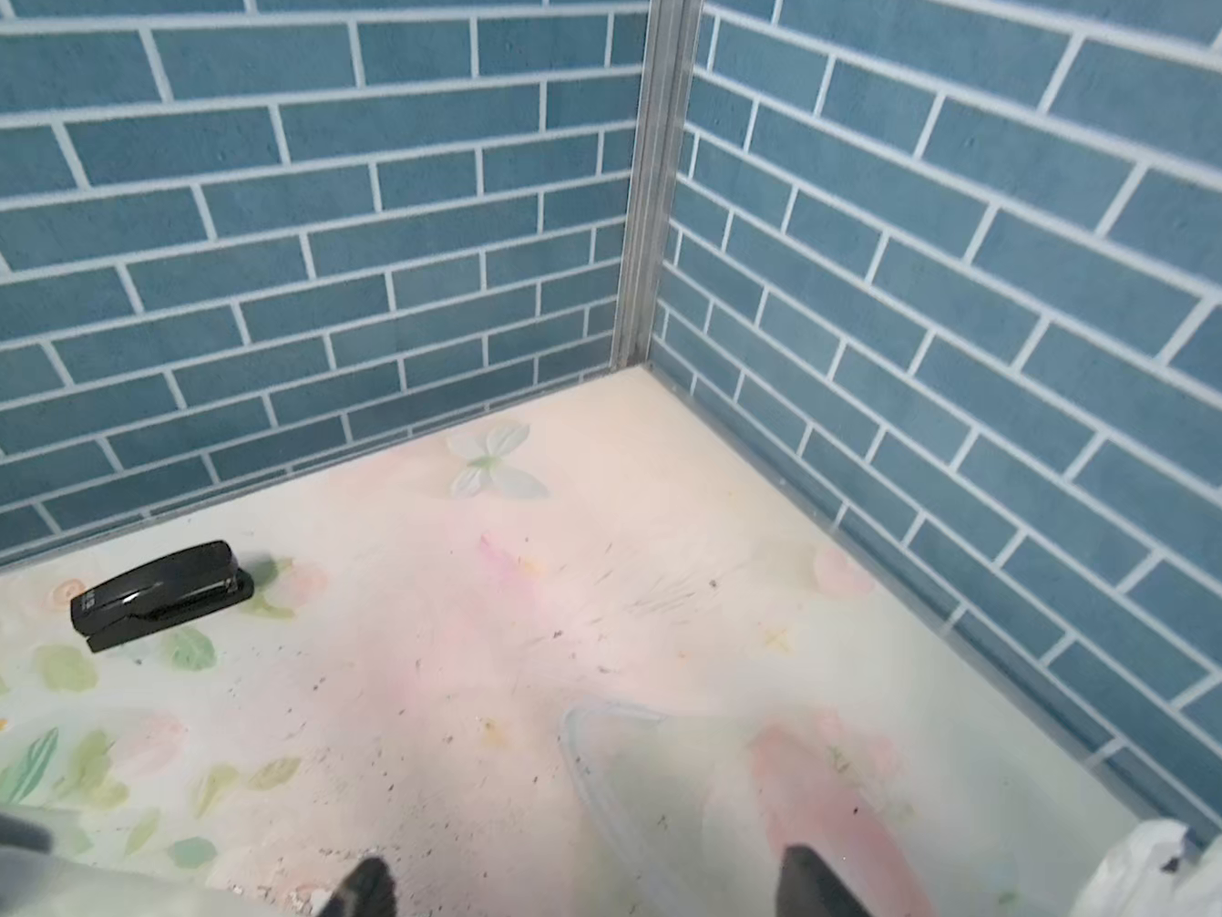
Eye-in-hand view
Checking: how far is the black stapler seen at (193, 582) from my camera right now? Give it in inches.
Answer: Roughly 16.9 inches from the viewpoint.
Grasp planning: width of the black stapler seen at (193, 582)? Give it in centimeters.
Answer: Looks like 4.4 centimeters.
